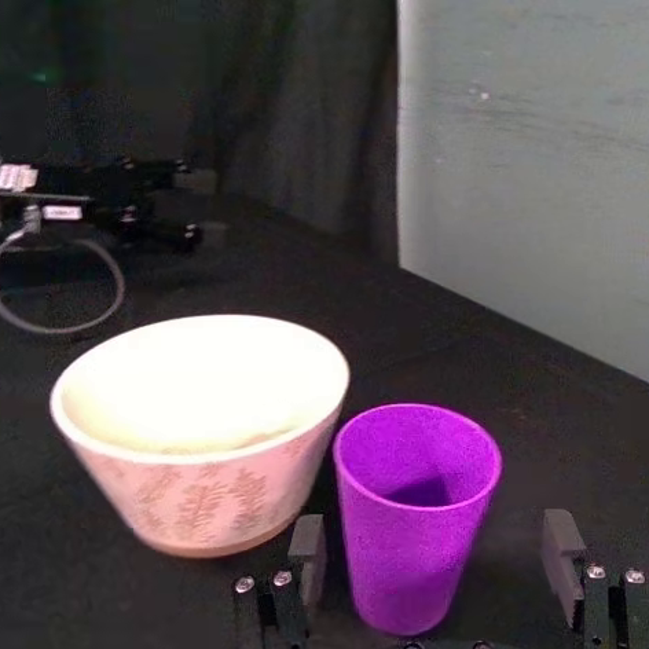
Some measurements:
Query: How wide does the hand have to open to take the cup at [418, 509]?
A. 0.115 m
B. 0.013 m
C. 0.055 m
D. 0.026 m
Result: C.
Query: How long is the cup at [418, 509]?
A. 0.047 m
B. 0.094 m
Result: B.
